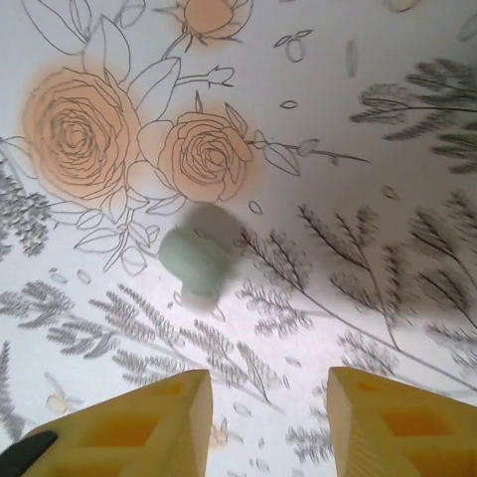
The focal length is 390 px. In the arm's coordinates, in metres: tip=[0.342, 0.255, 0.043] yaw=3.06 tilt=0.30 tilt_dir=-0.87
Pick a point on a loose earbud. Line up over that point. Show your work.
Loose earbud: at (198, 256)
Going straight down, the gripper lands at: (289, 331)
Offset right in the picture ≈ -0.026 m
Offset up in the picture ≈ 0.025 m
Picture right, in the arm's axes = (cos(yaw), sin(yaw)) = (cos(3.06), sin(3.06)) = (-0.997, 0.082)
Picture up, in the arm's axes = (-sin(yaw), cos(yaw)) = (-0.082, -0.997)
Move = offset right × picture right + offset up × picture up = -0.026 × (-0.997, 0.082) + 0.025 × (-0.082, -0.997) = (0.024, -0.027) m
New position = tip + move = (0.342, 0.255) + (0.024, -0.027) = (0.366, 0.228) m
Distance to move = √(0.024² + (-0.027)²) = 0.036 m
Already lined up (within 0.02 m)? 0.036 ≥ 0.02, so no
